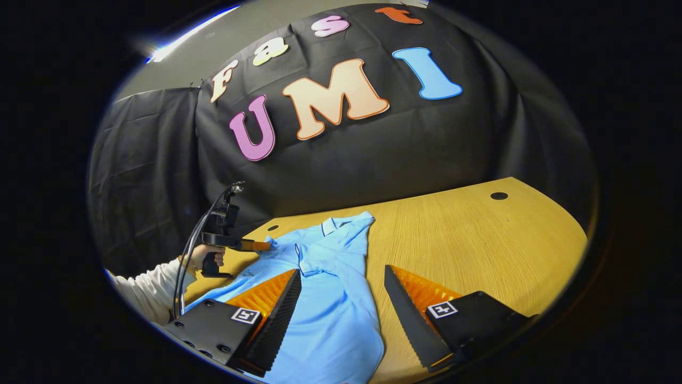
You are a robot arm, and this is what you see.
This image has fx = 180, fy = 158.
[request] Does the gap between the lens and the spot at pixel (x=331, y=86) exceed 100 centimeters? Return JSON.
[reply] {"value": false}
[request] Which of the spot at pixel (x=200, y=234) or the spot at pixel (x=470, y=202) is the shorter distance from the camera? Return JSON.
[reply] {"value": "spot at pixel (x=200, y=234)"}
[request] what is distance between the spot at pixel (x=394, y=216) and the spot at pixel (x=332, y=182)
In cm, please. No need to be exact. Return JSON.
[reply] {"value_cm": 29}
